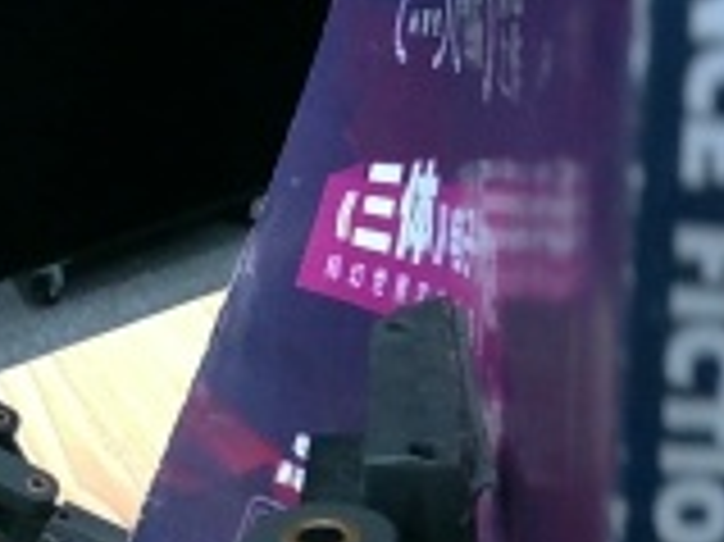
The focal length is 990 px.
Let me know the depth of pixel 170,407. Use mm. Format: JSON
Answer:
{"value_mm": 425}
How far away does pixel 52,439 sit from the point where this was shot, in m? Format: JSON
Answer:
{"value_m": 0.412}
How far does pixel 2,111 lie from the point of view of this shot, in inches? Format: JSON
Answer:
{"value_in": 51.9}
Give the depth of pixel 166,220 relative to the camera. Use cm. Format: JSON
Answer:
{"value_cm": 155.3}
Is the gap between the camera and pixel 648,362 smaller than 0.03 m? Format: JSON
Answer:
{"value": false}
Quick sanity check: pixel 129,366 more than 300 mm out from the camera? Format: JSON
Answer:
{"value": true}
